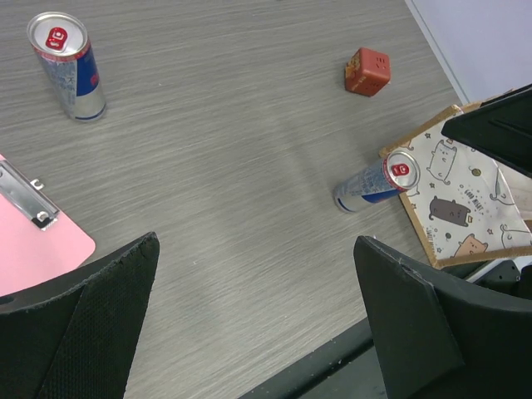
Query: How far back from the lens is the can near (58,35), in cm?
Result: Somewhere near 31.7 centimetres.
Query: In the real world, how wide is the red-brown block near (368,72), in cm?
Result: Approximately 8.2 centimetres.
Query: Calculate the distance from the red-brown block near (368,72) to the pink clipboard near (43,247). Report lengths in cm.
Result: Around 53.1 centimetres.
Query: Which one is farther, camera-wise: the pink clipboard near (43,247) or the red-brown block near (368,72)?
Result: The farther one is the red-brown block.
